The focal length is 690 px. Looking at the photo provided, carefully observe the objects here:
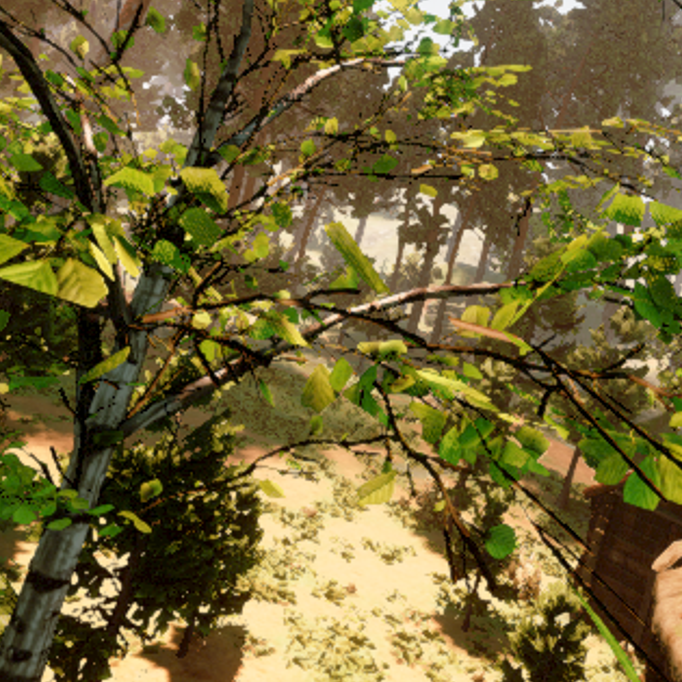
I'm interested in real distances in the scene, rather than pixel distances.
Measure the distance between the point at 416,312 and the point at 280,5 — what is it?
28706 millimetres

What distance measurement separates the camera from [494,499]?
1873 cm

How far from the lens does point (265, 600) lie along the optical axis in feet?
60.2

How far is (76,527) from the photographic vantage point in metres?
6.95

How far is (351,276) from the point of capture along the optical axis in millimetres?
10417

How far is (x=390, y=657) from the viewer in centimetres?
1741

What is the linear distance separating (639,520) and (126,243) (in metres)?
19.0

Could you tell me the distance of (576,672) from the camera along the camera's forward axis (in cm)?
1335

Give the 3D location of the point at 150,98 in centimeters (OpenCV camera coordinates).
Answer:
(-1732, -2281, 6458)

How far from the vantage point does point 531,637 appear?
45.4 ft

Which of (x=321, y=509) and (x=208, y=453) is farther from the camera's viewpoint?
(x=321, y=509)

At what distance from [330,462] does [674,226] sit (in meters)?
24.9

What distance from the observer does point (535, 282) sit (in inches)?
236

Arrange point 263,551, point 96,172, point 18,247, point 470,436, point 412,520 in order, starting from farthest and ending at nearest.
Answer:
point 412,520, point 263,551, point 96,172, point 470,436, point 18,247

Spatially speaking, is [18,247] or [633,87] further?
[633,87]

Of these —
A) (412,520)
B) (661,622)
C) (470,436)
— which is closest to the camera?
(470,436)

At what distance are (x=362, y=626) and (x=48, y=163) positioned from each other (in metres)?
13.2

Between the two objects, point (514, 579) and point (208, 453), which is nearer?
point (208, 453)

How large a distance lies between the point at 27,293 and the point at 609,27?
5695cm

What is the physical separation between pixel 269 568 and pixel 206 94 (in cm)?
2353

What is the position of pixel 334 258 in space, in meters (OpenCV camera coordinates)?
(-0.38, -9.80, 79.03)

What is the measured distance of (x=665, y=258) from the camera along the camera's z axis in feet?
17.1

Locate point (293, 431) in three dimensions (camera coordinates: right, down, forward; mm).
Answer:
(-1749, 3509, 31692)
